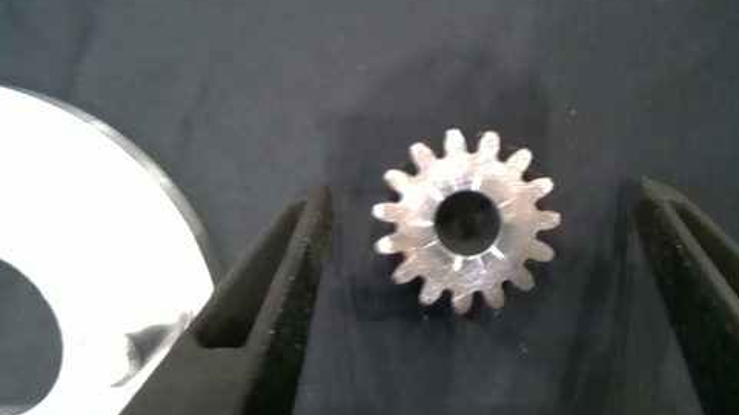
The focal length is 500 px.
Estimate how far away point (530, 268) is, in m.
0.140
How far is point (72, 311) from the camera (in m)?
0.137
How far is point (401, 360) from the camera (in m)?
0.145
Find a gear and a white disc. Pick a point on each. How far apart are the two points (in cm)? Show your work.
Gear: at (466, 217), depth ≈ 13.1 cm
White disc: at (59, 202), depth ≈ 13.2 cm
Gap in the image plane ≈ 10.9 cm
Depth gap = 13.2 - 13.1 = 0.1 cm
Distance = √(gap in the image plane² + depth gap²) = √(10.9² + 0.1²) = 10.9 cm
